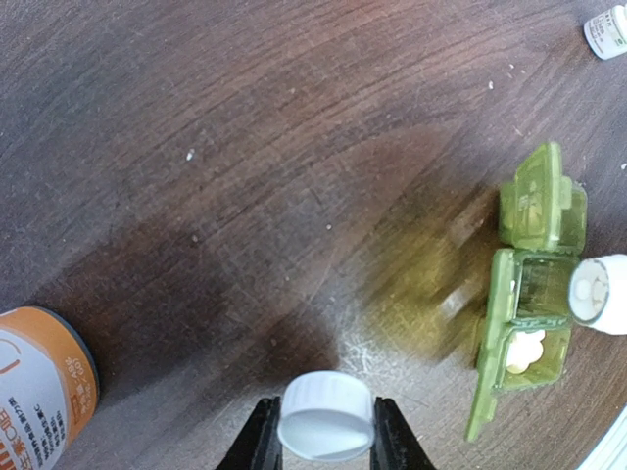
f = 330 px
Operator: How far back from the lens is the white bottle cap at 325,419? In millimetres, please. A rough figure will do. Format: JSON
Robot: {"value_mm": 79}
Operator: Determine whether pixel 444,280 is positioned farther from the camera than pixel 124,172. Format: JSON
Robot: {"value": true}
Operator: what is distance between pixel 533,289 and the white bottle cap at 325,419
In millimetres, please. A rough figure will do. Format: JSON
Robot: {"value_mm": 109}
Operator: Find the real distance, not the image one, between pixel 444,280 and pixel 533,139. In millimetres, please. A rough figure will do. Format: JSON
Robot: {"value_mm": 84}
